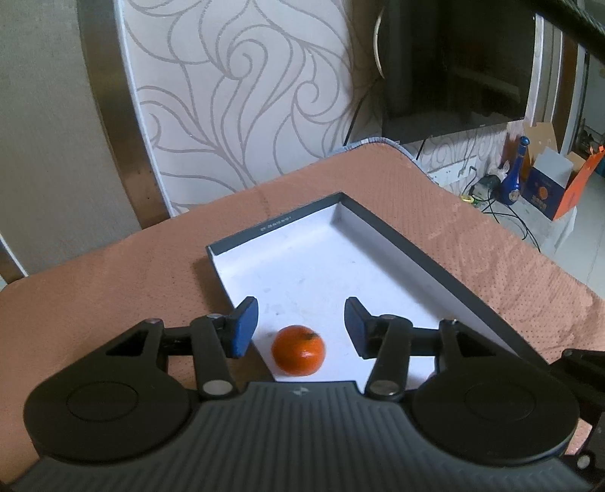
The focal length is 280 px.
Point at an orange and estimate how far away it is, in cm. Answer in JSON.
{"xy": [299, 350], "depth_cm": 19.2}
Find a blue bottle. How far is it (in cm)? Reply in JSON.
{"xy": [514, 186], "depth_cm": 92.6}
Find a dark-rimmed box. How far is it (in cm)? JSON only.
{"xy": [246, 237], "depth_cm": 29.6}
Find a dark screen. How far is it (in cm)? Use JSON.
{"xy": [454, 64], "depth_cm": 52.3}
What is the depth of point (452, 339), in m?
0.08
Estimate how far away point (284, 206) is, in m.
0.40
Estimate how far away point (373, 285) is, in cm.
27.6
